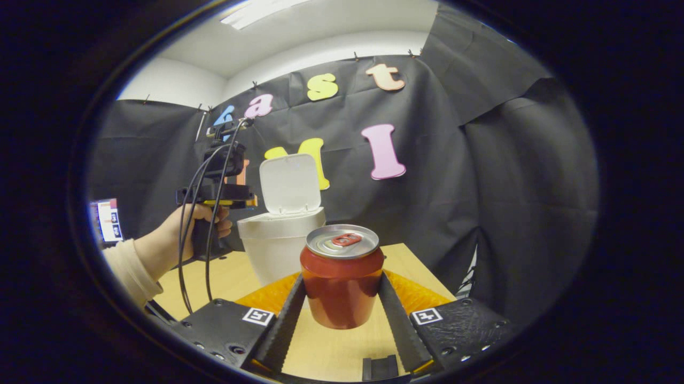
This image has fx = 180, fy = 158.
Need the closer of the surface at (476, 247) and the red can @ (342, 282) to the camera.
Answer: the red can @ (342, 282)
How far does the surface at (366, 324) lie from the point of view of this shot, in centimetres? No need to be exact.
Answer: 29 centimetres
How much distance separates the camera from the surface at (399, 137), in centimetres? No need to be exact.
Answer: 74 centimetres
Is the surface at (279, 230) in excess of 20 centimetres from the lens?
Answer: yes
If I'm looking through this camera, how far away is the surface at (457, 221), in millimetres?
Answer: 703 millimetres
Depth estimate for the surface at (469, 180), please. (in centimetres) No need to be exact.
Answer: 67 centimetres
